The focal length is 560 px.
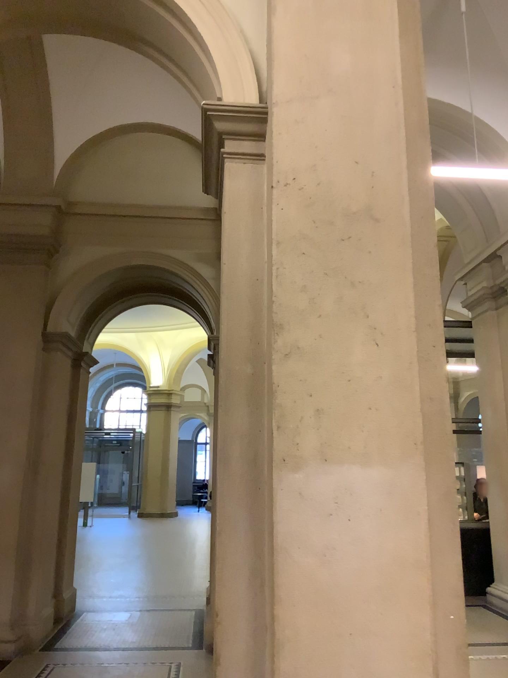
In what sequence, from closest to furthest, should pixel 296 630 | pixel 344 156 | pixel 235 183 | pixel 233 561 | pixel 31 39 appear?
pixel 296 630 < pixel 233 561 < pixel 344 156 < pixel 235 183 < pixel 31 39

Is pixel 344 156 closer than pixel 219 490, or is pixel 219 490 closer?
pixel 219 490

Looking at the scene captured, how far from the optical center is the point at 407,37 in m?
2.43

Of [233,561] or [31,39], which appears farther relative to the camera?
[31,39]

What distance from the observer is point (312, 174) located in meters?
2.18

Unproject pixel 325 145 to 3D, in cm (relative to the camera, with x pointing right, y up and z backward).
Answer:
(29, 73, -221)

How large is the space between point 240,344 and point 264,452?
424 mm

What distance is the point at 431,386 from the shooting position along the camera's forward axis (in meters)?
2.12

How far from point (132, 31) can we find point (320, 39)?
1.19 m

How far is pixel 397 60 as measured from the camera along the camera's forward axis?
2367mm

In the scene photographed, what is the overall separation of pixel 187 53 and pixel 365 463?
216cm

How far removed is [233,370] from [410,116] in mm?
1286

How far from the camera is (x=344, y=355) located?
2.03 m

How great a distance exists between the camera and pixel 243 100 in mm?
2432

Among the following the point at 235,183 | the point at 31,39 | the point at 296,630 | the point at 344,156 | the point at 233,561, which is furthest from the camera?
the point at 31,39

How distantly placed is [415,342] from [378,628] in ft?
3.29

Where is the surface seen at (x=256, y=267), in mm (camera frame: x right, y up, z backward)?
(15, 261, -2291)

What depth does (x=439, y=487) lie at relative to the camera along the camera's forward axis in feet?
6.55

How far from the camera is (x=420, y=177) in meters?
2.44

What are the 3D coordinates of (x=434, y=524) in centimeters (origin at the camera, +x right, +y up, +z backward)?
(64, -68, -198)

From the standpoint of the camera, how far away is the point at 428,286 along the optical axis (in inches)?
92.7

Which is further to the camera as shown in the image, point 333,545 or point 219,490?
point 219,490

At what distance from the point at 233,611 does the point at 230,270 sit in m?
1.26
